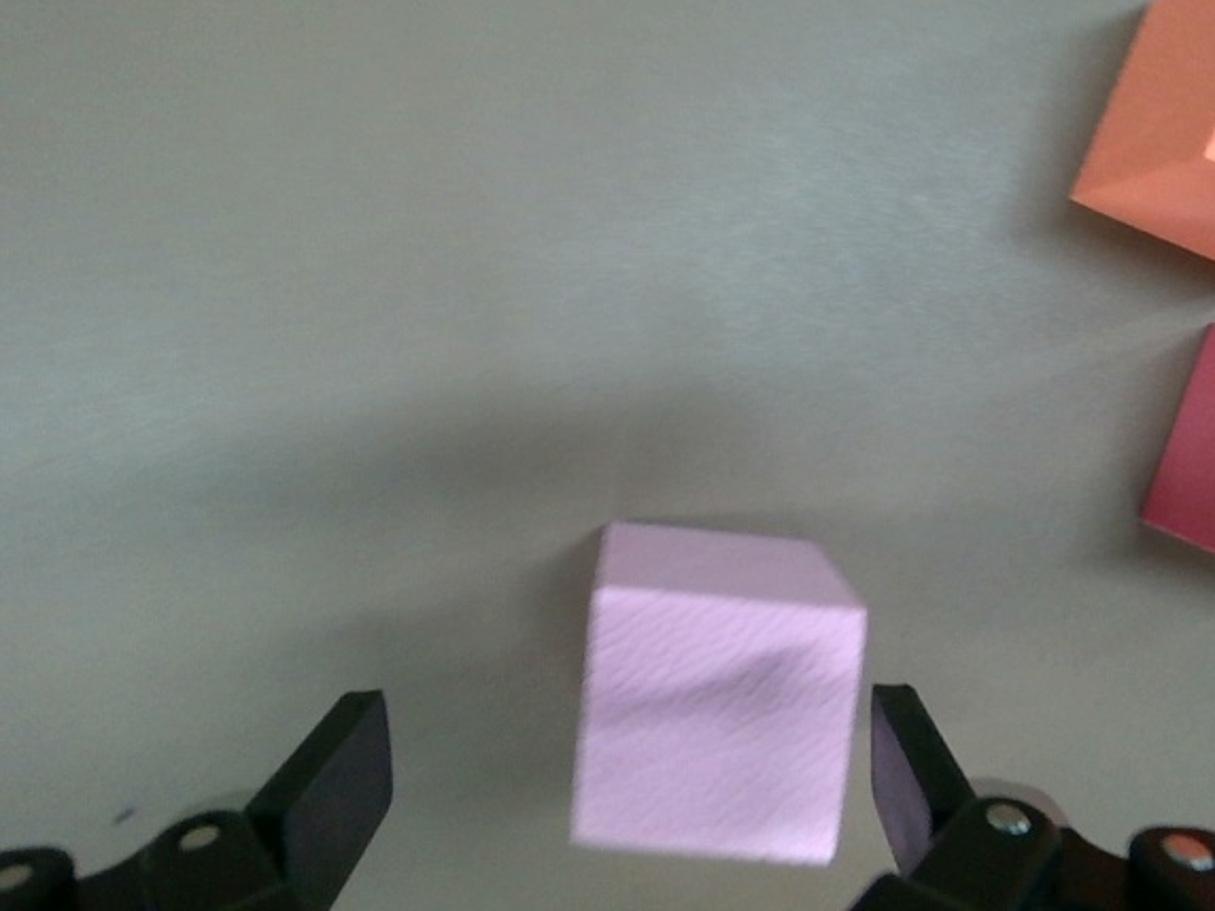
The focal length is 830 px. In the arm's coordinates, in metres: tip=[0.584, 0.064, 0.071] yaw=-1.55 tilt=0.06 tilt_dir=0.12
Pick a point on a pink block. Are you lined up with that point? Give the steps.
Pink block: pixel (725, 661)
Spot straight below the gripper: (635, 667)
Offset right in the image: about 0.020 m
Offset up in the image: about 0.002 m
Image right, in the arm's axes = (cos(yaw), sin(yaw)) = (cos(-1.55), sin(-1.55)) = (0.021, -1.000)
Image up, in the arm's axes = (-sin(yaw), cos(yaw)) = (1.000, 0.021)
Move = offset right * image right + offset up * image up = 0.020 * (0.021, -1.000) + 0.002 * (1.000, 0.021) = (0.002, -0.020) m
New position = tip + move = (0.584, 0.064) + (0.002, -0.020) = (0.586, 0.044) m
Distance to move = sqrt(0.002^2 + (-0.020)^2) = 0.02010 m
Lined up (within 0.02 m)? 0.02010 >= 0.02, so no
